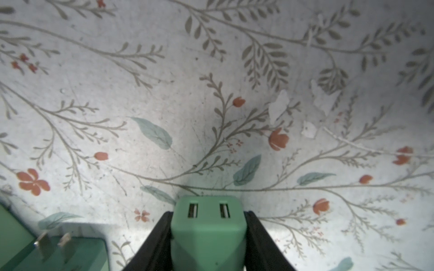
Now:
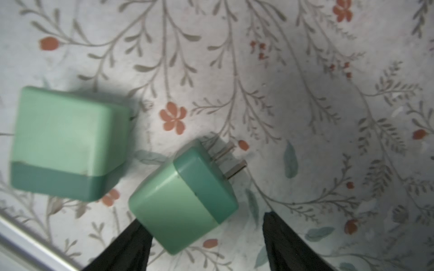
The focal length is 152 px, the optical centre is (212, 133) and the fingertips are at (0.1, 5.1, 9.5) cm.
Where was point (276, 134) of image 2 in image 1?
[117, 122]
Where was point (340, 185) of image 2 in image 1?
[227, 111]
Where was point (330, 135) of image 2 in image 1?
[169, 73]
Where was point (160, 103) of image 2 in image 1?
[13, 180]
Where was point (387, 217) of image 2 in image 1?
[315, 97]
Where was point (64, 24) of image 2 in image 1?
out of view
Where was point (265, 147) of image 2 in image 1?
[120, 141]
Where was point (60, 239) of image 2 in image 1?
out of view
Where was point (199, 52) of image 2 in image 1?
out of view
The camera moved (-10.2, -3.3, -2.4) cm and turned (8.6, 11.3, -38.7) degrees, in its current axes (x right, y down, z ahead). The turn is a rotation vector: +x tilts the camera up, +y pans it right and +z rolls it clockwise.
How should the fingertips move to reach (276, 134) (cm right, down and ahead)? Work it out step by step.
Same point in image 1: (117, 122)
Lens distortion: small
With the camera's turn undone = (117, 122) rotated by (-8.6, -11.3, 38.7) degrees = (100, 69)
Disparity in x = 100 - 276 = -176 px
Pixels from centre = 100 - 212 = -112 px
Depth = (focal length * move right - pixels from centre * move ahead) / disparity = (152 * (-10.2) - (-112) * (-2.4)) / (-176) = (-1550.4 - 268.8) / (-176) = -1819.2 / (-176) = 10.3 cm
Right of the camera = (x - centre x) * depth / focal length = (276 - 212) * 10.3 / 152 = 4.3 cm
Down from the camera = (y - centre y) * depth / focal length = (134 - 133) * 10.3 / 152 = 0.1 cm
From the fingertips = (right, down, depth) - fingertips = (4.3, 0.1, 10.3) - (0.1, 5.1, 9.5) = (4.2, -5.0, 0.8) cm
If I closed now, would that point be between the fingertips? no
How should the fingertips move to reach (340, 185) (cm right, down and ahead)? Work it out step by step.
Same point in image 1: (227, 111)
Lens distortion: small
With the camera's turn undone = (227, 111) rotated by (-8.6, -11.3, 38.7) degrees = (202, 137)
Disparity in x = 202 - 340 = -138 px
Pixels from centre = 202 - 212 = -10 px
Depth = (focal length * move right - pixels from centre * move ahead) / disparity = (152 * (-10.2) - (-10) * (-2.4)) / (-138) = (-1550.4 - 24) / (-138) = -1574.4 / (-138) = 11.4 cm
Right of the camera ≈ 9.6 cm
Down from the camera ≈ 3.6 cm
From the fingertips = (right, down, depth) - fingertips = (9.6, 3.6, 11.4) - (0.1, 5.1, 9.5) = (9.5, -1.5, 1.9) cm
If I closed now, would that point be between the fingertips? no
